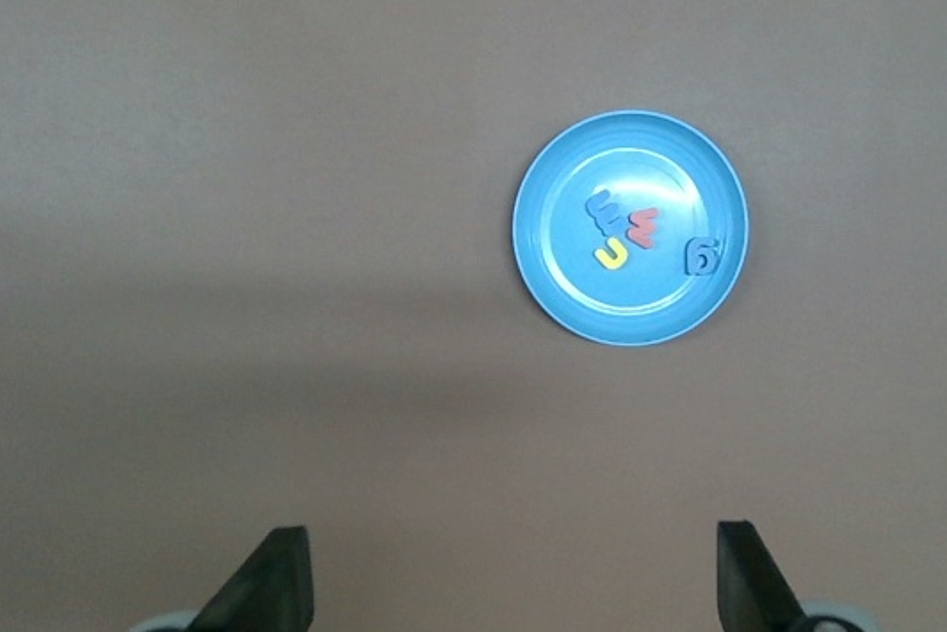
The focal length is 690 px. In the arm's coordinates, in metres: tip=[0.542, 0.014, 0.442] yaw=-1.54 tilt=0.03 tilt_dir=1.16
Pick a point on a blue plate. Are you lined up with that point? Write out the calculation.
Blue plate: at (631, 212)
Spot straight below the gripper: (557, 300)
Gap right in the image ≈ 0.064 m
Gap up in the image ≈ 0.074 m
Image right, in the arm's axes = (cos(yaw), sin(yaw)) = (cos(-1.54), sin(-1.54)) = (0.031, -1.000)
Image up, in the arm's axes = (-sin(yaw), cos(yaw)) = (1.000, 0.031)
Move = gap right * image right + gap up * image up = 0.064 * (0.031, -1.000) + 0.074 * (1.000, 0.031) = (0.076, -0.062) m
Goal = tip + move = (0.542, 0.014) + (0.076, -0.062) = (0.618, -0.048) m
Length of the move = sqrt(0.076^2 + (-0.062)^2) = 0.098 m
Lined up (within 0.02 m)? 0.098 >= 0.02, so no
